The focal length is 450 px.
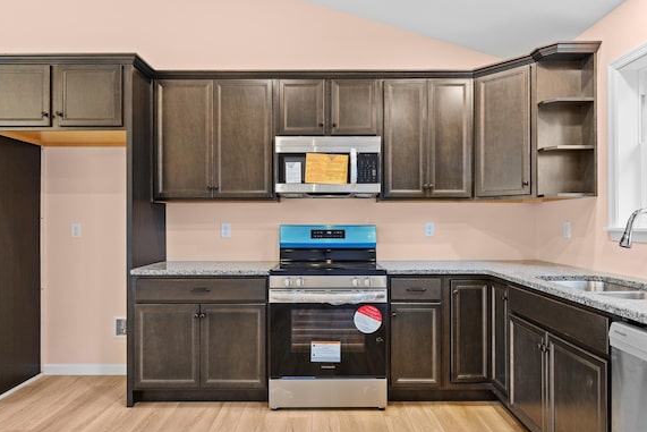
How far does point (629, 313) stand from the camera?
1623 millimetres

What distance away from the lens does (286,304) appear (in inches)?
112

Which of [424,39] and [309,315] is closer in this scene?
[309,315]

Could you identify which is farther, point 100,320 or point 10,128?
point 100,320

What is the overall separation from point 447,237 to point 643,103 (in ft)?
5.00

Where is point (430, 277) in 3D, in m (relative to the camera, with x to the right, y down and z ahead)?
(0.70, 0.40, 2.95)

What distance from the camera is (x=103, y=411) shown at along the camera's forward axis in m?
2.83

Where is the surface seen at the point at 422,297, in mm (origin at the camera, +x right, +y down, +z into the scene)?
(646, 535, 2939)

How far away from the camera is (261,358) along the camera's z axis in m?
2.90

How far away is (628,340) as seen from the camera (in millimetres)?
1603

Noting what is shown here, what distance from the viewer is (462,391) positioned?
2.99 m

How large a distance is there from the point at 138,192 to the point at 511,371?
8.51ft

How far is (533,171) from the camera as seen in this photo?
2.95 m

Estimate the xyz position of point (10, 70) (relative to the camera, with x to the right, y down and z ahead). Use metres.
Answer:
(-2.00, -0.93, 2.88)

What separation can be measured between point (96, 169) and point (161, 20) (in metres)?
1.27

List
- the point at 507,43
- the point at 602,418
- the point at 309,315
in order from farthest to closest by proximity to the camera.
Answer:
the point at 507,43
the point at 309,315
the point at 602,418

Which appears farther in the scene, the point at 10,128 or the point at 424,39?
the point at 424,39

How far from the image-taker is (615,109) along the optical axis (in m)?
2.70

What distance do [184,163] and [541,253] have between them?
280cm

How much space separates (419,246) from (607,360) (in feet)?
6.16

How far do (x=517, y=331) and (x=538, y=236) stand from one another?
4.10 feet

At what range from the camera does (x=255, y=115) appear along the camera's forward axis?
10.6 ft

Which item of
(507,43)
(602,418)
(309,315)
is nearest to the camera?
(602,418)
